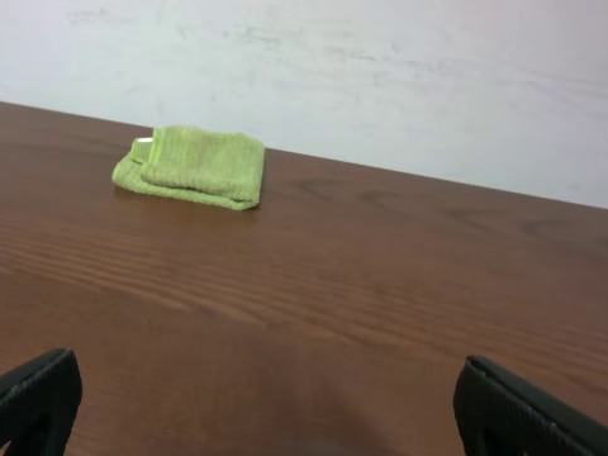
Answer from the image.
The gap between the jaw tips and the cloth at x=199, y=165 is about 409 mm.
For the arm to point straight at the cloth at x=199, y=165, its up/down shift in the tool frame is 74 mm down.
